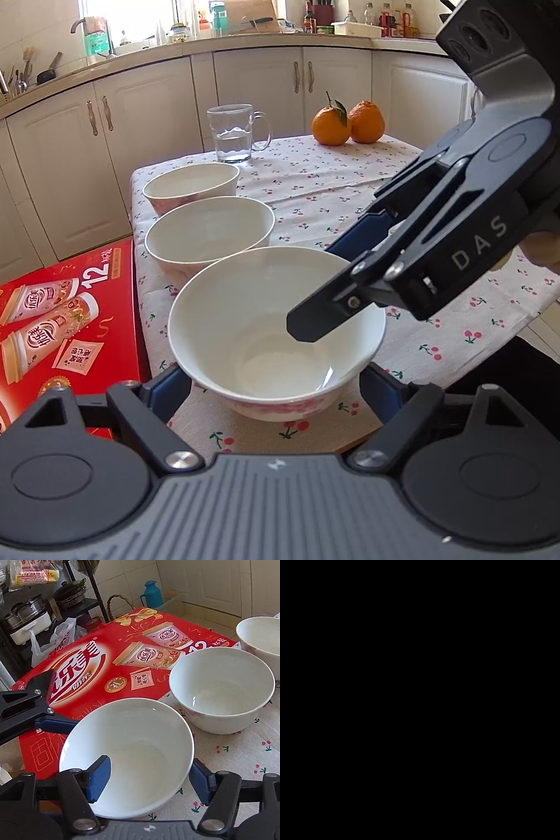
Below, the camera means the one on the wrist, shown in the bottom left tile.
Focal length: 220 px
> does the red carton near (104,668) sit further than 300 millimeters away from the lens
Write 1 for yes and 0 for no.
1
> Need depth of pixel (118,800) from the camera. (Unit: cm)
15.6
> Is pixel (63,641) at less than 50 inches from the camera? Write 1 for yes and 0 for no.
1
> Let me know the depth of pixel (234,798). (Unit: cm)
6.9
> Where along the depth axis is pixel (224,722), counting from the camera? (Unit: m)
0.181
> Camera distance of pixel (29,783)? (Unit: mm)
80
